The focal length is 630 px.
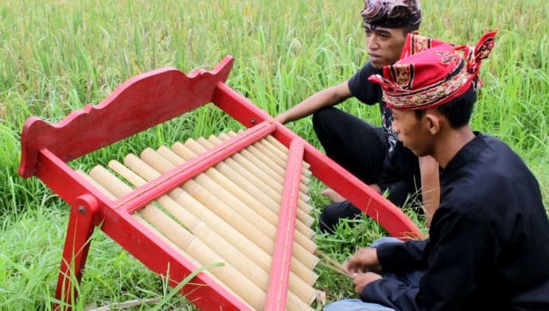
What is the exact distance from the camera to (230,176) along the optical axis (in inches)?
80.6

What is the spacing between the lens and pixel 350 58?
152 inches

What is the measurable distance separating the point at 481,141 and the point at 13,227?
72.6 inches

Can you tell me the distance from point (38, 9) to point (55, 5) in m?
0.26

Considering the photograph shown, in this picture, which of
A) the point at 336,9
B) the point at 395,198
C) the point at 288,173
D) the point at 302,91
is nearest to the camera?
the point at 288,173

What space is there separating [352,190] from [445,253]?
1.04 m

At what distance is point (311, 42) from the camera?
4203 mm

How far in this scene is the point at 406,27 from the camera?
250cm

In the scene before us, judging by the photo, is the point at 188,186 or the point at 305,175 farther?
the point at 305,175

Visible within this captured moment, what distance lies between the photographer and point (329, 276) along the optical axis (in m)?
2.29

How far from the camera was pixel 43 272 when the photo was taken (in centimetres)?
194

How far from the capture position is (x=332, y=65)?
3.63 meters

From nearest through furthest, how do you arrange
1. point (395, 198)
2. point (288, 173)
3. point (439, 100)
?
point (439, 100) → point (288, 173) → point (395, 198)

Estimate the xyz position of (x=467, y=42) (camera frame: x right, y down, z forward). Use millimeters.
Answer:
(1360, -796, 4441)

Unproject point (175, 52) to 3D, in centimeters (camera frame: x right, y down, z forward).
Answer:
(-59, -61, 374)

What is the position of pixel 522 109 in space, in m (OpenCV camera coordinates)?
(1.45, -0.27, 3.69)

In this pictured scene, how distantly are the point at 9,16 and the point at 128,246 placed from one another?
11.1ft

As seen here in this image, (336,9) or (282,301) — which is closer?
(282,301)

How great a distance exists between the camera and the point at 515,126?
3.52 m

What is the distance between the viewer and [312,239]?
2.10 meters

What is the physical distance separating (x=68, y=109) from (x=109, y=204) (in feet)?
6.16

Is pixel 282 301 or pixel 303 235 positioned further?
pixel 303 235

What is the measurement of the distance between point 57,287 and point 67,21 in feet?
9.68
